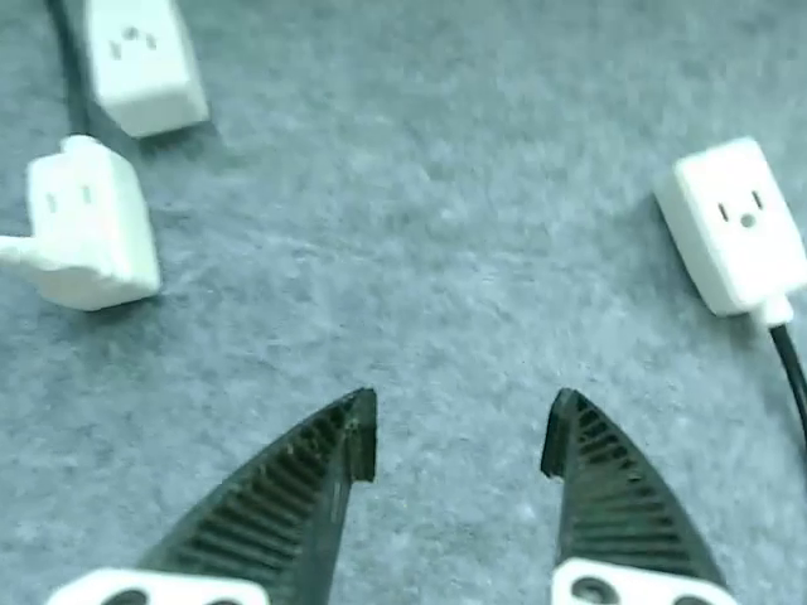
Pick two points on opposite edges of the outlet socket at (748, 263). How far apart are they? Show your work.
Physical size: about 5.9 cm
Endpoints: (698, 153), (777, 326)
Size in pixels = sqrt((777 - 698)^2 + (326 - 153)^2) = 190 px
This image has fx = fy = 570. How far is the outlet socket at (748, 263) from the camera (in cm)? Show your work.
Depth = focal length * physical size / size in pixels = 570 * 5.9 / 190 = 17.7 cm
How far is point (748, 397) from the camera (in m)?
0.185
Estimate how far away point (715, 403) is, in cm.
18.5
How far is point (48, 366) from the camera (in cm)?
18.9
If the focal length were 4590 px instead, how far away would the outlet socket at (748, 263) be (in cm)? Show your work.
Depth = focal length * physical size / size in pixels = 4590 * 5.9 / 190 = 142.5 cm
